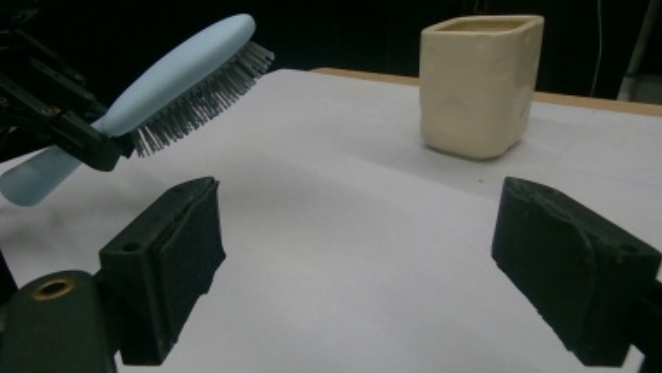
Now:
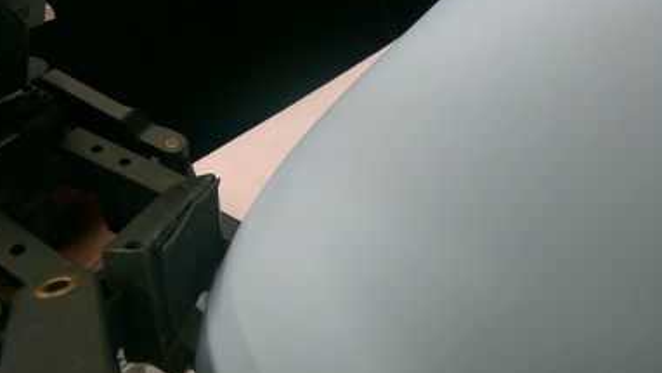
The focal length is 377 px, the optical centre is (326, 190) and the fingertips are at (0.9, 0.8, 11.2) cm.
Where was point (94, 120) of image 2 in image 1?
[41, 55]
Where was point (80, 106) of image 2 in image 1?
[35, 48]
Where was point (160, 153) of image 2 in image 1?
[72, 78]
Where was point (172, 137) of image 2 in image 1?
[78, 75]
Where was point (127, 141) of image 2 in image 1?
[57, 68]
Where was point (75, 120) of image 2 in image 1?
[33, 52]
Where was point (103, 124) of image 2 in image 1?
[45, 58]
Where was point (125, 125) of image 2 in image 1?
[56, 62]
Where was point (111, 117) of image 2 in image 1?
[50, 56]
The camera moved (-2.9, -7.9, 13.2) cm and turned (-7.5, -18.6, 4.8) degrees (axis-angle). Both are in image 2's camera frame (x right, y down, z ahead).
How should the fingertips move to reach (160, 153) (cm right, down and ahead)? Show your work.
Same point in image 1: (72, 78)
Lens distortion: small
Corrected for the turn = (72, 78) rotated by (7.5, 18.6, -4.8) degrees = (207, 58)
Disparity in y = 58 - 153 = -95 px
Pixels from centre = 58 - 190 = -132 px
Depth = (focal length * move down - pixels from centre * move ahead) / disparity = (377 * (-7.9) - (-132) * 13.2) / (-95) = (-2978.3 - (-1742.4)) / (-95) = -1235.9 / (-95) = 13.0 cm
Right of the camera = (x - centre x) * depth / focal length = (160 - 326) * 13.0 / 377 = -5.7 cm
Down from the camera = (y - centre y) * depth / focal length = (153 - 190) * 13.0 / 377 = -1.3 cm
Offset = (right, down, depth) - fingertips = (-5.7, -1.3, 13.0) - (0.9, 0.8, 11.2) = (-6.6, -2.1, 1.8) cm
Is that point where the fingertips would close? no
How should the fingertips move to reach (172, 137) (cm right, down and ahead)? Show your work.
Same point in image 1: (78, 75)
Lens distortion: small
Corrected for the turn = (78, 75) rotated by (7.5, 18.6, -4.8) degrees = (211, 54)
Disparity in y = 54 - 137 = -83 px
Pixels from centre = 54 - 190 = -136 px
Depth = (focal length * move down - pixels from centre * move ahead) / disparity = (377 * (-7.9) - (-136) * 13.2) / (-83) = (-2978.3 - (-1795.2)) / (-83) = -1183.1 / (-83) = 14.3 cm
Right of the camera = (x - centre x) * depth / focal length = (172 - 326) * 14.3 / 377 = -5.8 cm
Down from the camera = (y - centre y) * depth / focal length = (137 - 190) * 14.3 / 377 = -2.0 cm
Offset = (right, down, depth) - fingertips = (-5.8, -2.0, 14.3) - (0.9, 0.8, 11.2) = (-6.7, -2.8, 3.1) cm
Is that point where the fingertips would close? no
